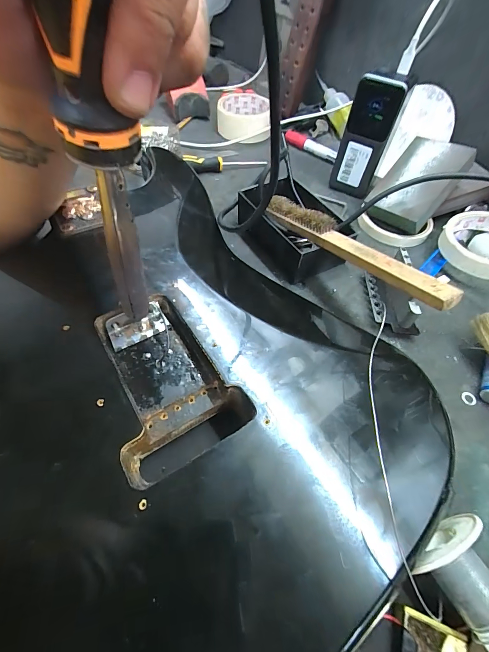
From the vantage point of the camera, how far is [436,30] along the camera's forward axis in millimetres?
377

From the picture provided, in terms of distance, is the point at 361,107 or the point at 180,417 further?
the point at 361,107

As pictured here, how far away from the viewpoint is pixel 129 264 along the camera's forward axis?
0.171m

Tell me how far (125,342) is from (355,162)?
361 mm

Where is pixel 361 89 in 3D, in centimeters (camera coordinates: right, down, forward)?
(13.0, -26.4, 33.8)

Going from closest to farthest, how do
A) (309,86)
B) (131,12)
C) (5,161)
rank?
(131,12), (5,161), (309,86)

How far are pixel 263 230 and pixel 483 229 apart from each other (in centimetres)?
25.8

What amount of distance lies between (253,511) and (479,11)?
556 mm

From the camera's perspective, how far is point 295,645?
133 millimetres

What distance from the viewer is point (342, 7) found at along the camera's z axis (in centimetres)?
43.8

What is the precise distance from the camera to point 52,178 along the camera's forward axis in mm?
208

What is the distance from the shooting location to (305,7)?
0.461 m

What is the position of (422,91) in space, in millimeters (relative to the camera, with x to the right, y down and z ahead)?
(245, -321, 416)

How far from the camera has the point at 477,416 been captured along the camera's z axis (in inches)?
9.91

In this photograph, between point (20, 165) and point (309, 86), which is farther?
point (309, 86)

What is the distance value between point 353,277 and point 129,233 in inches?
10.01

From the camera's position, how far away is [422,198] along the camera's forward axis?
1.127ft

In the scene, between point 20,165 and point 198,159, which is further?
point 198,159

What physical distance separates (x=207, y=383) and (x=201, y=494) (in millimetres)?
76

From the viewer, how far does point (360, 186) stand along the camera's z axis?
0.411 meters

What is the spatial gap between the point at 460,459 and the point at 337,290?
0.179 meters

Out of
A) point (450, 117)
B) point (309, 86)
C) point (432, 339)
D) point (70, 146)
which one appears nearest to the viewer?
point (70, 146)

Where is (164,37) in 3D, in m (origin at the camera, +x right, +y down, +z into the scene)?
(-0.024, -0.086, 0.090)
